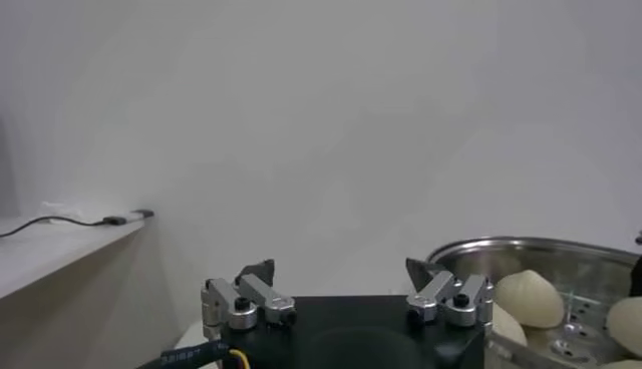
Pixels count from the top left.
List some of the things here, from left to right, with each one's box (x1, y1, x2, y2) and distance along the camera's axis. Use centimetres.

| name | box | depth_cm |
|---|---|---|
| black usb cable | [0, 210, 154, 239] | 62.5 |
| metal steamer pot | [427, 237, 639, 369] | 42.5 |

